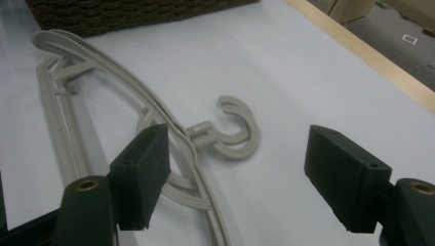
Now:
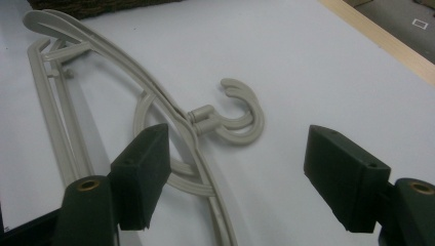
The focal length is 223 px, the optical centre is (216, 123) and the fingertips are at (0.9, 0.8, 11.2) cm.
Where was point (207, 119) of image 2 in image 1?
[206, 135]
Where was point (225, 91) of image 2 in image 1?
[222, 108]
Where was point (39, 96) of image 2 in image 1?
[46, 112]
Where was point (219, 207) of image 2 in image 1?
[217, 220]
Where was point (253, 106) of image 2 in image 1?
[250, 122]
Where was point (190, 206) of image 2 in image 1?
[189, 220]
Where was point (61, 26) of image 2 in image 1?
[67, 45]
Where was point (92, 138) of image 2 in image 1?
[96, 152]
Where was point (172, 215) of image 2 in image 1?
[172, 229]
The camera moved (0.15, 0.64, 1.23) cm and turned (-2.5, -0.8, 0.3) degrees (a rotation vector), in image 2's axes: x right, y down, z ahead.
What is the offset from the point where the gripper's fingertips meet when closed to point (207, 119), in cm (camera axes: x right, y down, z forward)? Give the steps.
In image 1: (206, 135)
Lens distortion: small
Corrected for the turn = (206, 135) rotated by (2.5, 0.8, -0.3) degrees = (209, 125)
Disparity in y = 125 - 119 = 6 px, too small to triangulate
Depth by eye ≈ 23.2 cm
Right of the camera = (x - centre x) * depth / focal length = (207 - 216) * 23.2 / 223 = -0.9 cm
Down from the camera = (y - centre y) * depth / focal length = (119 - 123) * 23.2 / 223 = -0.4 cm
From the fingertips = (right, down, depth) - fingertips = (-0.9, -0.4, 23.2) - (0.9, 0.8, 11.2) = (-1.8, -1.2, 12.0) cm
Is that point where the fingertips would close? no
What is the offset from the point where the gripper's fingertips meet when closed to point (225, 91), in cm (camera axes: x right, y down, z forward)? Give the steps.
In image 1: (222, 108)
Lens distortion: small
Corrected for the turn = (222, 108) rotated by (2.5, 0.8, -0.3) degrees = (225, 98)
Disparity in y = 98 - 91 = 7 px, too small to triangulate
Depth by eye ≈ 25.1 cm
Right of the camera = (x - centre x) * depth / focal length = (225 - 216) * 25.1 / 223 = 1.0 cm
Down from the camera = (y - centre y) * depth / focal length = (91 - 123) * 25.1 / 223 = -3.6 cm
From the fingertips = (right, down, depth) - fingertips = (1.0, -3.6, 25.1) - (0.9, 0.8, 11.2) = (0.1, -4.4, 13.9) cm
Is that point where the fingertips would close? no
